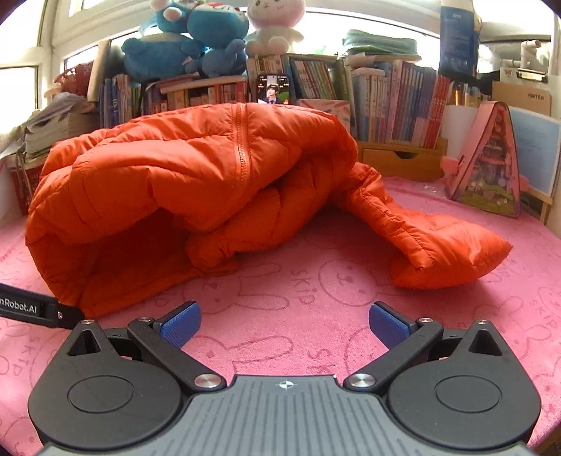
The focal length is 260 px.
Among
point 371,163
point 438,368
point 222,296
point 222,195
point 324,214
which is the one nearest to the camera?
point 438,368

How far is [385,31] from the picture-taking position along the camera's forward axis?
21.61 inches

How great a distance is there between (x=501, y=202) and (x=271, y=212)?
0.502 metres

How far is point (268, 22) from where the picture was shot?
0.484 metres

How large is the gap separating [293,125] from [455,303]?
24.2 cm

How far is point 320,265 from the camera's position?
28.5 centimetres

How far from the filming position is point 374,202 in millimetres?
264

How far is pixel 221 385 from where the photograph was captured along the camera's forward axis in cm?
5.4

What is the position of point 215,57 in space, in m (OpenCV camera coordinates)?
(-0.159, -0.410, 0.472)

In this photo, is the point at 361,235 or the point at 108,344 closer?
the point at 108,344

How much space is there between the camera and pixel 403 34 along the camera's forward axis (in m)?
0.543

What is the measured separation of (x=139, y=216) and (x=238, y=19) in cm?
53.2

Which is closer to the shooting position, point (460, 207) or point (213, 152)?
point (213, 152)

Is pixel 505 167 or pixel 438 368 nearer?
pixel 438 368

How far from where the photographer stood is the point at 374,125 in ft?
1.825

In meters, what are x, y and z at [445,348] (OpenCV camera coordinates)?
(0.056, 0.038, 0.075)

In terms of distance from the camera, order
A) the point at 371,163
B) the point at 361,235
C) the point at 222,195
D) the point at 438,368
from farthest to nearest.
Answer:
the point at 371,163
the point at 361,235
the point at 222,195
the point at 438,368

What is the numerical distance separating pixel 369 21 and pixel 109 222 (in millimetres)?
838

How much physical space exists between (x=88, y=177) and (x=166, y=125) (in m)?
0.092

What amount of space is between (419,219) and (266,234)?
0.173 metres

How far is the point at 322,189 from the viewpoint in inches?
12.07

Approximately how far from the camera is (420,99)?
1.783 ft

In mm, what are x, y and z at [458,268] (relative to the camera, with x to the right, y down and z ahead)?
(148, 25, 190)
